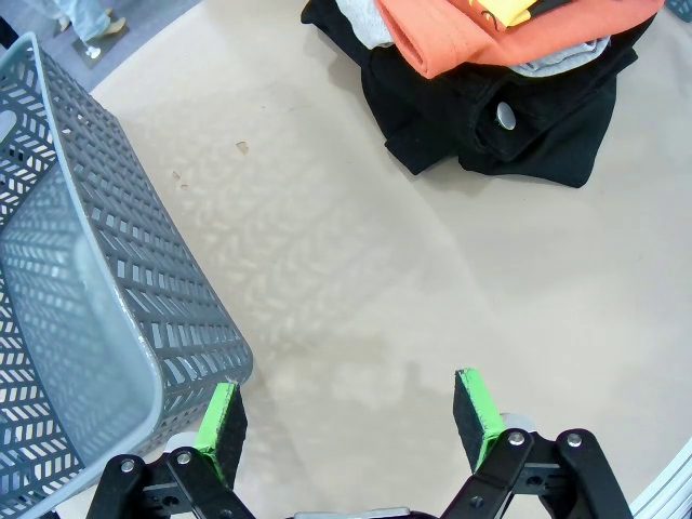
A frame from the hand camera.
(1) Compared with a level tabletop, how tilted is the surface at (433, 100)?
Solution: 68°
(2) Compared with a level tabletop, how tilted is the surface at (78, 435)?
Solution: 0°
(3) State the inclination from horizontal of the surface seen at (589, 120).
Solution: 32°
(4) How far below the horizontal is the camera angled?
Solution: 78°
